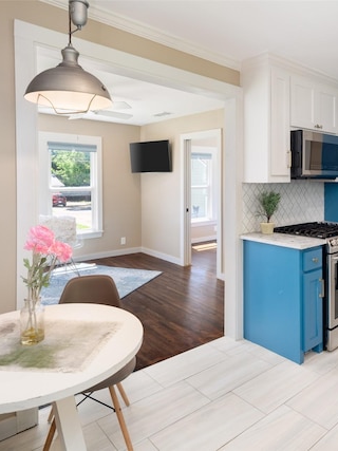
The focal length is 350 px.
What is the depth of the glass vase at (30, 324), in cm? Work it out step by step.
Opposite edges: (31, 298), (31, 345)
True size ≈ 18.5 cm
Size in the image = 345 − 298 = 47 px
Distance = focal length × true size ÷ size in the image = 350 × 18.5 ÷ 47 = 137.8 cm
